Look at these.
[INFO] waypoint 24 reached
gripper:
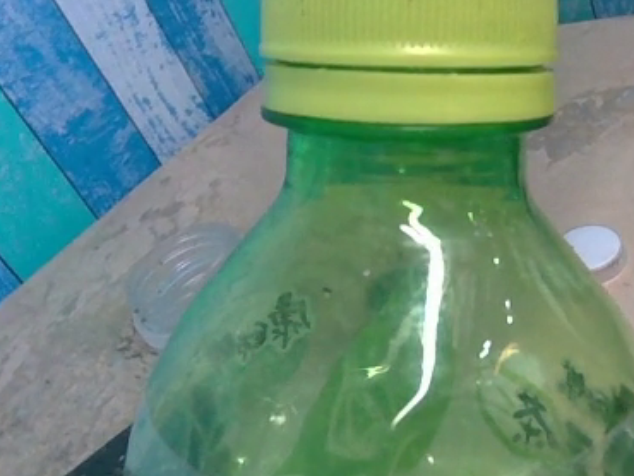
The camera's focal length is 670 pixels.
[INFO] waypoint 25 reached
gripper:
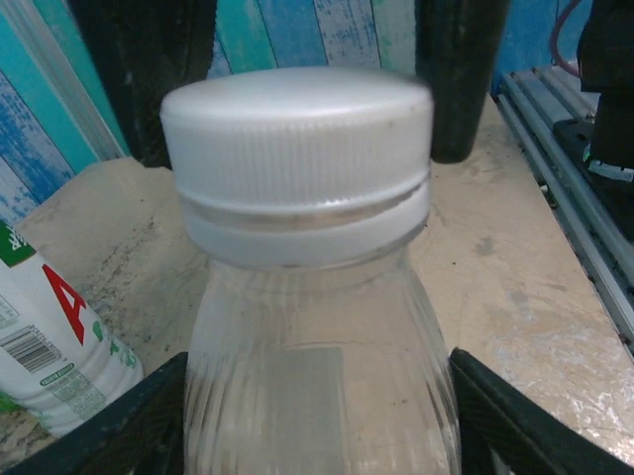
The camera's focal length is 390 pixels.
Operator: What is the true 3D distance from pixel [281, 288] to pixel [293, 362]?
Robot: 12 millimetres
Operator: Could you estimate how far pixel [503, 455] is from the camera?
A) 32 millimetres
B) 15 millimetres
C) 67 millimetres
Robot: C
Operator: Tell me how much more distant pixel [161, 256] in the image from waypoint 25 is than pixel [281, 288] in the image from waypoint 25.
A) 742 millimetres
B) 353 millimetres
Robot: B
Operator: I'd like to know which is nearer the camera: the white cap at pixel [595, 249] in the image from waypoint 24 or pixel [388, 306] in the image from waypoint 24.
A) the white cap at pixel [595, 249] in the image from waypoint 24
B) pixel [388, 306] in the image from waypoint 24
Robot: B
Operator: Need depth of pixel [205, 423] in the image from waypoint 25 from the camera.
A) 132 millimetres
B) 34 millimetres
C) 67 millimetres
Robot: C
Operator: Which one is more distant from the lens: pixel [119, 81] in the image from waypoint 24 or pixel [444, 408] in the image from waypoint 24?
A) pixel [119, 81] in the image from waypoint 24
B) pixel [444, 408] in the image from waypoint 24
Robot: A
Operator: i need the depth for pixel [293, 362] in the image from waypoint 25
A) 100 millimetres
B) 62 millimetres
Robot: B
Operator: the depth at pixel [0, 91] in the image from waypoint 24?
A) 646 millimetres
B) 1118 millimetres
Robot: A
